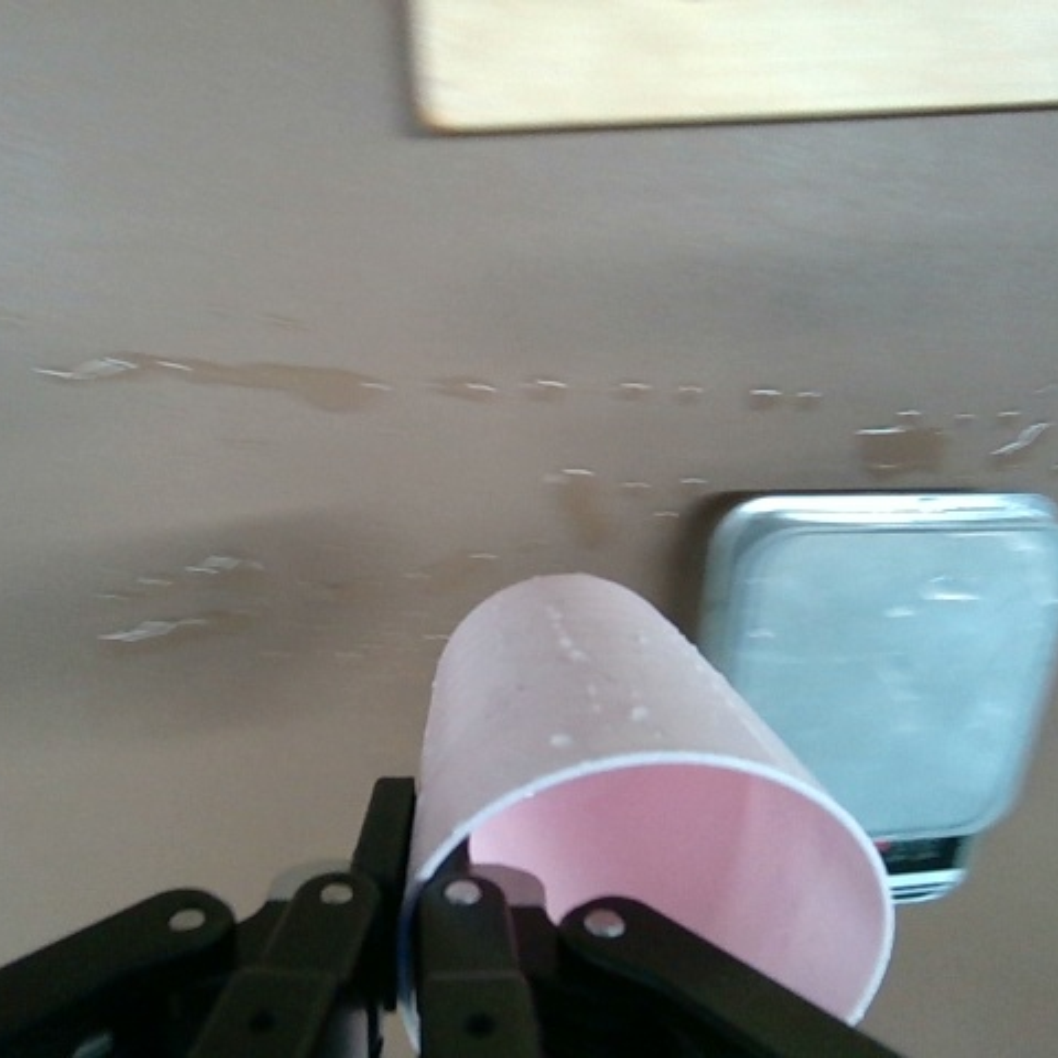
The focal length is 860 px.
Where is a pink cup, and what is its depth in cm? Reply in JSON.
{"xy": [596, 761], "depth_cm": 11.6}
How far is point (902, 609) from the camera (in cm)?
32.5
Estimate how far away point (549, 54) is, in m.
0.267
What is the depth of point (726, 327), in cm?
32.0
